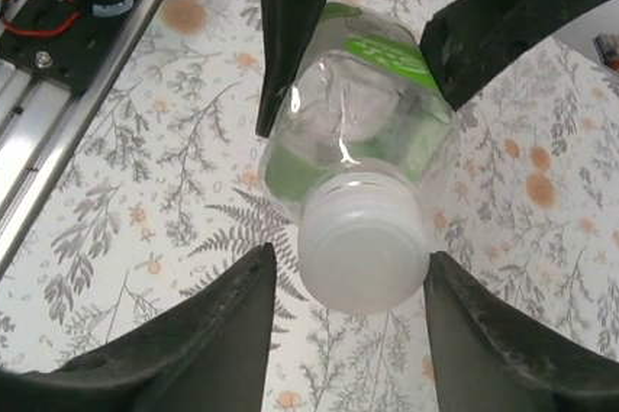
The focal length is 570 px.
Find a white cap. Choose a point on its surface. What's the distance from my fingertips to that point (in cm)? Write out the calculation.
Where the fingertips would meet: at (348, 264), depth ≈ 14.9 cm
White cap: at (363, 244), depth ≈ 13.5 cm
Forward = object depth - fingertip depth = 13.5 - 14.9 = -1.4 cm
Right of the fingertips ≈ 0.4 cm
Down from the fingertips ≈ -0.6 cm
Distance = sqrt(forward^2 + right^2 + down^2) = sqrt((-1.4)^2 + 0.4^2 + (-0.6)^2) = 1.6 cm
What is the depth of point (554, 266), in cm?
59.3
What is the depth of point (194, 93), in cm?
49.2
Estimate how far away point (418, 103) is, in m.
0.176
